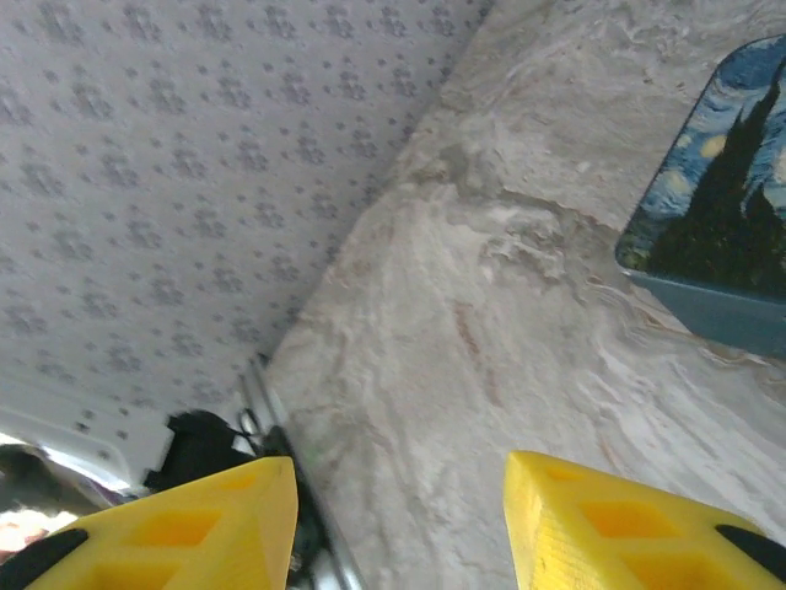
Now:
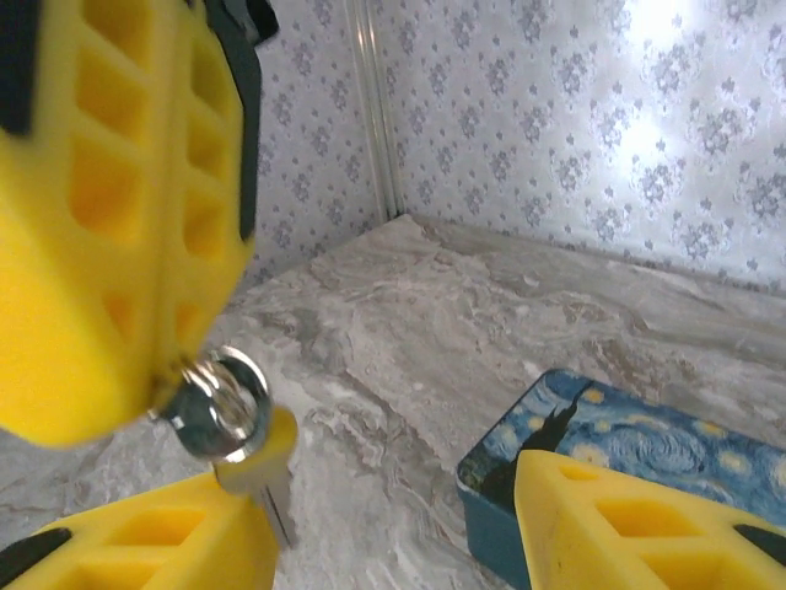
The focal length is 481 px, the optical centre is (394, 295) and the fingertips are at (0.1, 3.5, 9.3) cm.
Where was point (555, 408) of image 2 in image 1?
[742, 110]
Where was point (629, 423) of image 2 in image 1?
out of view
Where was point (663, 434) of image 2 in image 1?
out of view
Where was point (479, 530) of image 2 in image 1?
[677, 307]
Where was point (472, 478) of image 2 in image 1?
[634, 257]
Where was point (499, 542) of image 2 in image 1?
[704, 315]
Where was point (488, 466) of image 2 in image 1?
[653, 233]
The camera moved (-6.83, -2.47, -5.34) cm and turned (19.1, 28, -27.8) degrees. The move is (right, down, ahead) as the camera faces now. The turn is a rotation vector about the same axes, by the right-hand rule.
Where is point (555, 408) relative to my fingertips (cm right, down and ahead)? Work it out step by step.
Same point in image 1: (742, 110)
Lens distortion: small
Corrected for the turn = (742, 110) rotated by (-19.1, -28, 27.8) degrees = (463, 387)
Disparity in x = 463 − 555 = -92 px
Pixels from centre = 463 − 394 = 69 px
Depth = (focal length × move right − pixels from centre × move ahead) ÷ disparity = (481 × (-6.83) − 69 × (-5.34)) ÷ (-92) = (-3285.23 − (-368.46)) ÷ (-92) = -2916.77 ÷ (-92) = 31.7 cm
Right of the camera = (x − centre x) × depth ÷ focal length = (555 − 394) × 31.7 ÷ 481 = 10.6 cm
Down from the camera = (y − centre y) × depth ÷ focal length = (408 − 295) × 31.7 ÷ 481 = 7.4 cm
From the fingertips = (right, down, depth) − fingertips = (10.6, 7.4, 31.7) − (0.1, 3.5, 9.3) = (10.5, 3.9, 22.4) cm
Between the fingers? no
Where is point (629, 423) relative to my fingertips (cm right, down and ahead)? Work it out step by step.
Same point in image 1: out of view, so can't triangulate
Depth ≈ 30.2 cm
Right of the camera ≈ 14.9 cm
Down from the camera ≈ 8.1 cm
From the fingertips = (right, down, depth) − fingertips = (14.9, 8.1, 30.2) − (0.1, 3.5, 9.3) = (14.8, 4.6, 20.9) cm
Between the fingers? no
